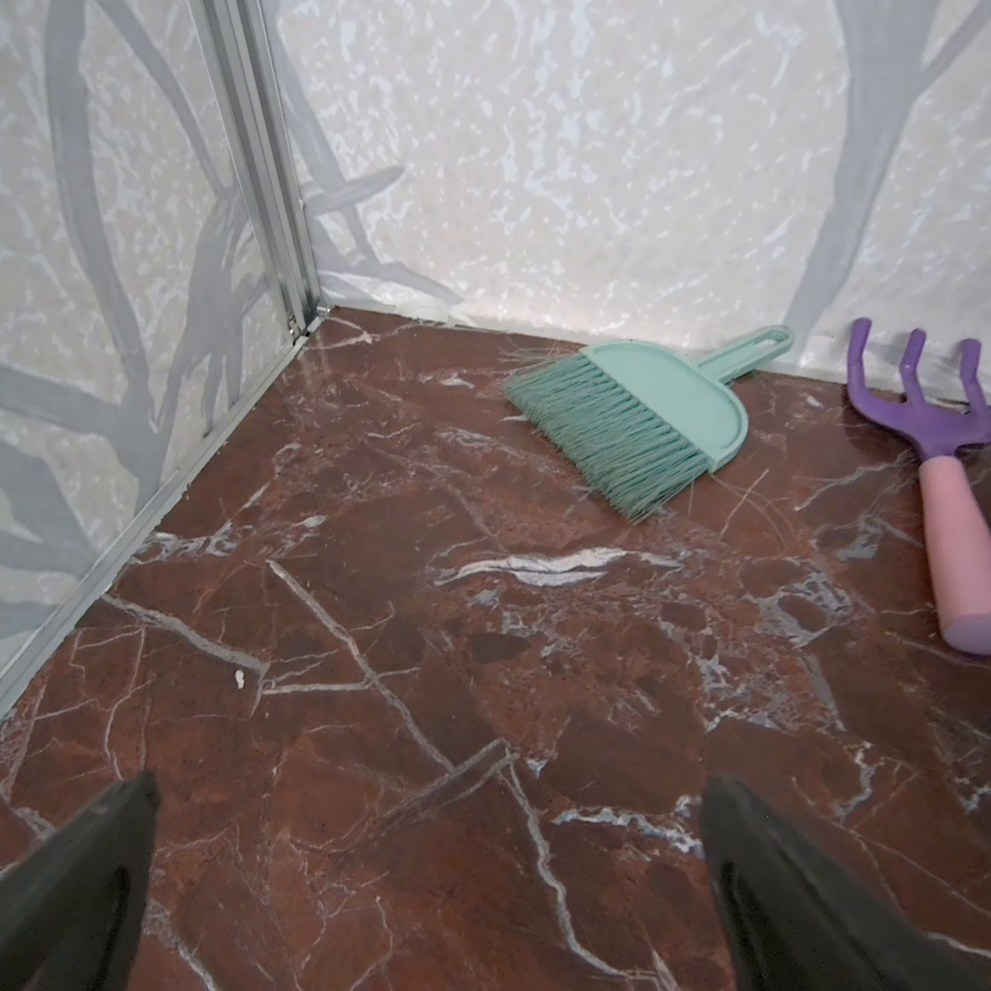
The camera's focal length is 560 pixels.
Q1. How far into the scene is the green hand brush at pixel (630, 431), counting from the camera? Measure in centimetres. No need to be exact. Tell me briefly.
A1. It's roughly 33 cm from the lens.

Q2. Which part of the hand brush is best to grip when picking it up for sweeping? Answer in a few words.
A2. The handle, away from the bristles

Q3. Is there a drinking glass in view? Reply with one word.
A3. No

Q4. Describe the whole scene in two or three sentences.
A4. A mint green hand brush and a purple hand rake with a pink handle are near the back wall, on a reddish-brown surface with white marble-like veins. The walls behind and to the left are pale with grey branch patterns, and a metal strip runs up the corner. Two dark gripper fingers show at the bottom of the view.

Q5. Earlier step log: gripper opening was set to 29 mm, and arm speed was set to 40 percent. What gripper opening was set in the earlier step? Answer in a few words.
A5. 29 mm

